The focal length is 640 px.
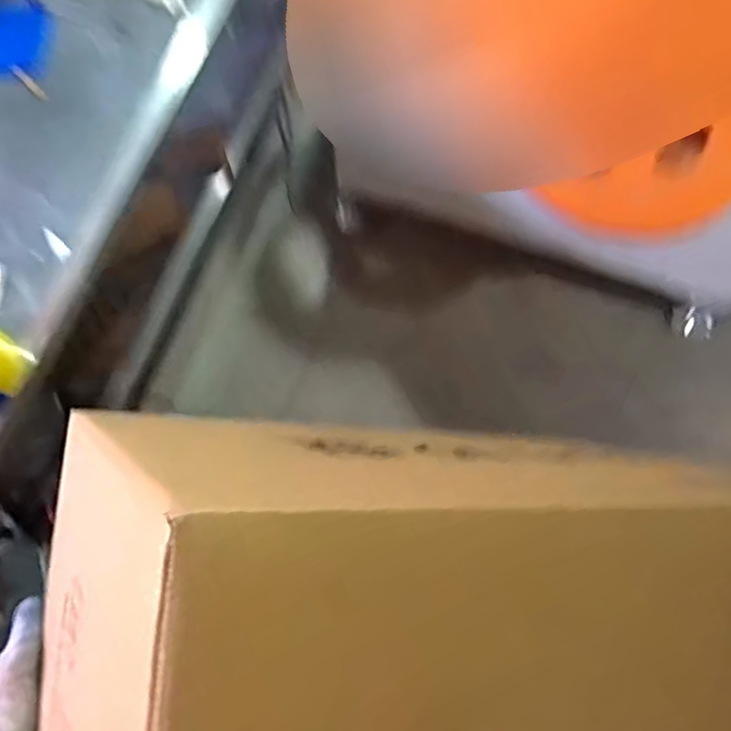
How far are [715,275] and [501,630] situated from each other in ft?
3.837

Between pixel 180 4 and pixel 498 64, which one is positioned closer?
pixel 180 4

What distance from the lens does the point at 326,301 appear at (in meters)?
1.175

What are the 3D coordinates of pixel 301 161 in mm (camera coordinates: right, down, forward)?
(-124, -398, 1230)

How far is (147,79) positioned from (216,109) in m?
0.385

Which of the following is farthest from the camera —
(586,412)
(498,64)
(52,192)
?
(586,412)

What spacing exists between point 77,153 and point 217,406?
0.472 meters

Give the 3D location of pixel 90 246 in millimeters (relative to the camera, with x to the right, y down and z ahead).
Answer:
(-322, -140, 742)

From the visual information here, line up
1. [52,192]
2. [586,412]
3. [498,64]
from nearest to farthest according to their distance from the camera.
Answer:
[52,192] < [498,64] < [586,412]

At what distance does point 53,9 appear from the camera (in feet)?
2.589

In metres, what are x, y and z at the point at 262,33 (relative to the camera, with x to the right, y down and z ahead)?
(-0.181, -0.586, 1.100)

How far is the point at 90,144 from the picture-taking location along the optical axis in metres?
0.765

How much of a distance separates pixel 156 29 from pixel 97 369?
556 mm

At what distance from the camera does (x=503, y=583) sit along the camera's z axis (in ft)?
0.900

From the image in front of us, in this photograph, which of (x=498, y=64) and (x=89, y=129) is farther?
(x=498, y=64)

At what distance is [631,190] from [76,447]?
77.9cm

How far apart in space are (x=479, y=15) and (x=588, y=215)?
0.383 m

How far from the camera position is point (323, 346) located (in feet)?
3.870

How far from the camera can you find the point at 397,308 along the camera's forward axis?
1239mm

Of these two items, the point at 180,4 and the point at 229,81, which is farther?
the point at 229,81

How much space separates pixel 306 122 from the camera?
3.937 ft

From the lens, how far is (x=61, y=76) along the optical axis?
2.542 ft

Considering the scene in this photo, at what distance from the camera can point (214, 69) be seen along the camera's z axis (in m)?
1.104
